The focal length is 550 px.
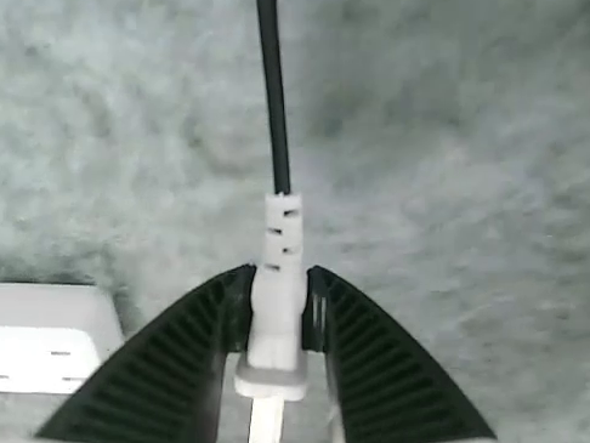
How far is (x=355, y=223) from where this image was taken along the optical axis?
15.6 centimetres

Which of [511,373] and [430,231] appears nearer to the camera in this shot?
[430,231]

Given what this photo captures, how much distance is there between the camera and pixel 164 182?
151 millimetres

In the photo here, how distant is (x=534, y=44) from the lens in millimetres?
123

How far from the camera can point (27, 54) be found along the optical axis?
13.2cm

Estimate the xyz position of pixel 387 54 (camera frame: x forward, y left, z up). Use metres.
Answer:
(0.126, -0.022, 0.039)

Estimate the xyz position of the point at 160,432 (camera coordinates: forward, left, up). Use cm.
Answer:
(8.4, 2.0, -3.1)

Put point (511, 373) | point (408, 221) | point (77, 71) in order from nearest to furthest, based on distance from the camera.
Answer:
point (77, 71) → point (408, 221) → point (511, 373)

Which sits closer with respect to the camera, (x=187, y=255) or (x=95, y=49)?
(x=95, y=49)

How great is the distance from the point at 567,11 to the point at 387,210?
0.066 meters

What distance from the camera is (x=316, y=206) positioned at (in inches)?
6.03

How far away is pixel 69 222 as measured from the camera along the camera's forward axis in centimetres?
16.2

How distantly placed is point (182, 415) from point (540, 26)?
0.109 m

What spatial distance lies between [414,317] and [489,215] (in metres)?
0.044

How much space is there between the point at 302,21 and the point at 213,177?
4.9 cm

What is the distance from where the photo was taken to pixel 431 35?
0.403 feet

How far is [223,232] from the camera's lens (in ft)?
0.527

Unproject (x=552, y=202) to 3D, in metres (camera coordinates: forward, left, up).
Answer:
(0.148, -0.071, 0.005)

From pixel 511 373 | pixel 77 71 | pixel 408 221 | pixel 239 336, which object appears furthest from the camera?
pixel 511 373

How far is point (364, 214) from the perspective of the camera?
0.154m

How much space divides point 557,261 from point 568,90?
5.5cm

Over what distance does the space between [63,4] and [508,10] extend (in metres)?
0.100
